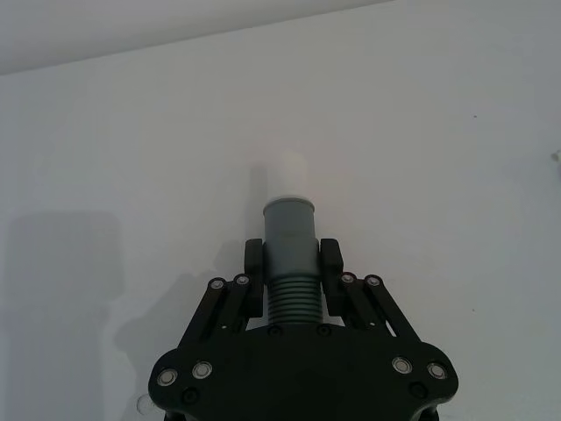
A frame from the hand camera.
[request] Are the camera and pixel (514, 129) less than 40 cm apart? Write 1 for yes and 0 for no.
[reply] 1
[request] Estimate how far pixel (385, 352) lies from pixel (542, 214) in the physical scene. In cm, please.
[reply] 16.7 cm.
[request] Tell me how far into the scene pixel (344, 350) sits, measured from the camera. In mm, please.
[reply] 107 mm.
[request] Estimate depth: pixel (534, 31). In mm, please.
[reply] 284 mm.
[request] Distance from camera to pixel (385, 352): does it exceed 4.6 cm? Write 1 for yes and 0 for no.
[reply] 1
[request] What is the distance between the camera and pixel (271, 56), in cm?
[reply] 25.5 cm.
